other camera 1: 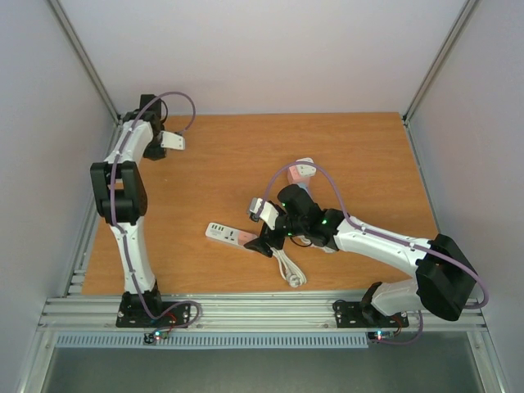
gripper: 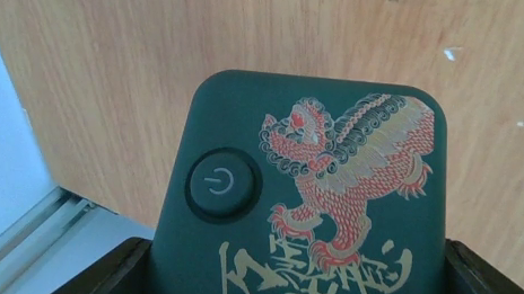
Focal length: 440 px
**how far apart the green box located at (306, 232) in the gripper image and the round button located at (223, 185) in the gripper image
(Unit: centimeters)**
about 1.8 centimetres

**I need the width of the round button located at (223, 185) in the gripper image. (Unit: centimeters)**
about 1.3 centimetres

